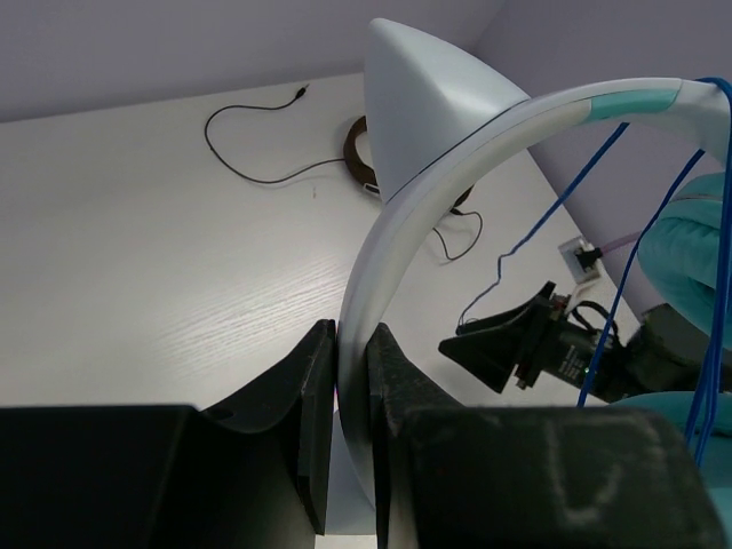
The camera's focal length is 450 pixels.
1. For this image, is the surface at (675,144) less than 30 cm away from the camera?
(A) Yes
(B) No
(B)
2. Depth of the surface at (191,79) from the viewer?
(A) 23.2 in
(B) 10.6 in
(A)
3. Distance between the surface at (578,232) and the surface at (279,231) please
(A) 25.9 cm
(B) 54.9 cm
(B)
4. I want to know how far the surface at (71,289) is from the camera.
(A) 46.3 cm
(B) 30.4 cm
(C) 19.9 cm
(A)
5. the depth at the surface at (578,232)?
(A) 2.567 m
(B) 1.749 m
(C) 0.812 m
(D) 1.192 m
(C)
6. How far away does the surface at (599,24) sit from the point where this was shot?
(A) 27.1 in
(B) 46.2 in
(A)
